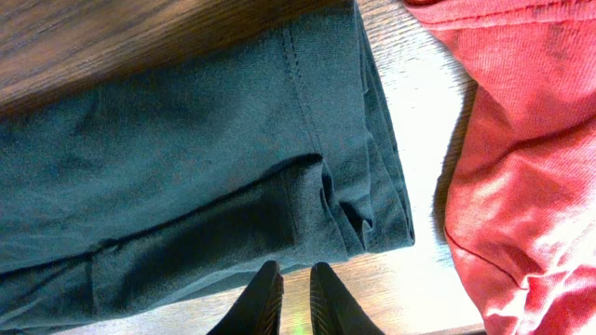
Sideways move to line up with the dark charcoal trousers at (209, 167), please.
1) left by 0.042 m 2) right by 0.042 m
1
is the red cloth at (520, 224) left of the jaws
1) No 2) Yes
1
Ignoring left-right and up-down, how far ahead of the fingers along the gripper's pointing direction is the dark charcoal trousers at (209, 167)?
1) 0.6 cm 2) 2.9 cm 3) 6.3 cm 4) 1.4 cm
3
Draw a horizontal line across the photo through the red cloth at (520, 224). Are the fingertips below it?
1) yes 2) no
1
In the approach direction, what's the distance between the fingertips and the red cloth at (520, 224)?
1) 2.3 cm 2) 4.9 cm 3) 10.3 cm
2
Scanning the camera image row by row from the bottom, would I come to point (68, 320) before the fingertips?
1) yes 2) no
1
